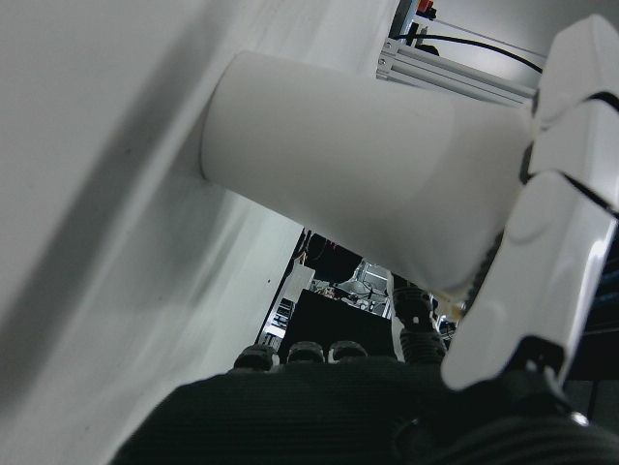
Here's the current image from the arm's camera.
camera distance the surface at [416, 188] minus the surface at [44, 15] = 4.2 centimetres
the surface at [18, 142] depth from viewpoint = 8.1 centimetres
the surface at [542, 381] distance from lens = 6.7 centimetres
